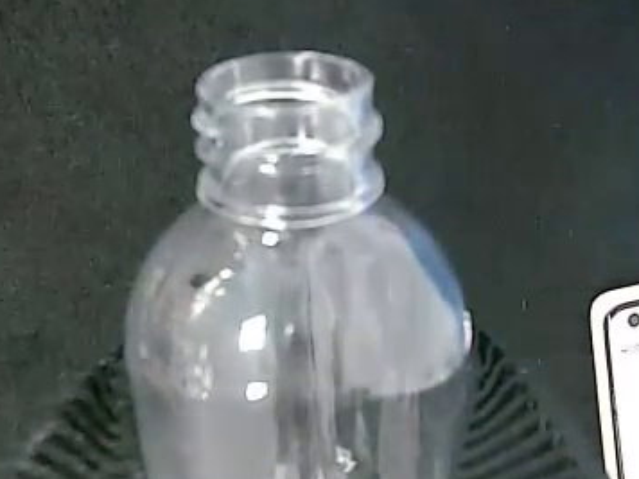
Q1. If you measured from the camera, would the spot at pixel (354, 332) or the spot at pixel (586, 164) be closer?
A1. the spot at pixel (354, 332)

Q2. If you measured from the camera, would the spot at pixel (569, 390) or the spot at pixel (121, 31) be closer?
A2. the spot at pixel (121, 31)

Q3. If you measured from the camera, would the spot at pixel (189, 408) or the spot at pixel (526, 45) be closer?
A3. the spot at pixel (189, 408)

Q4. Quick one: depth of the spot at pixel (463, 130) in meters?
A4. 0.261 m

